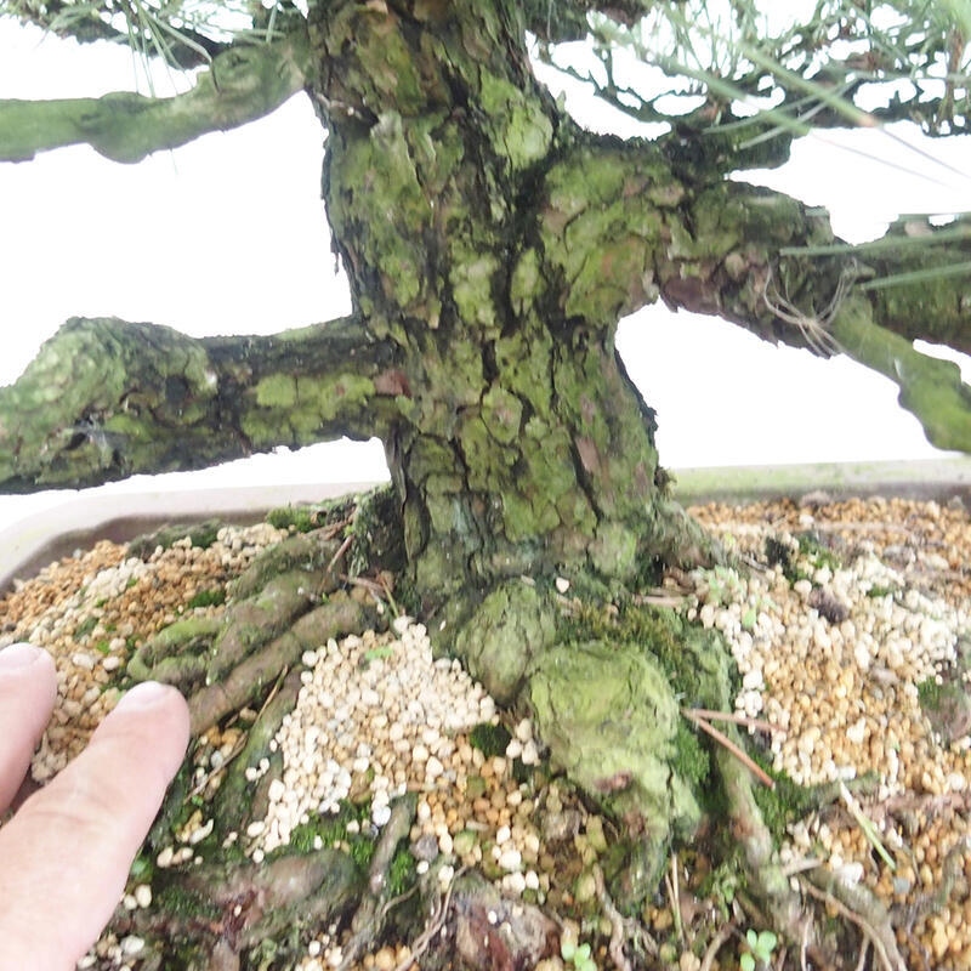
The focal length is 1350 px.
Could you estimate how far the exposed root seen at (764,858) is from the camera? I'd say 271 mm.
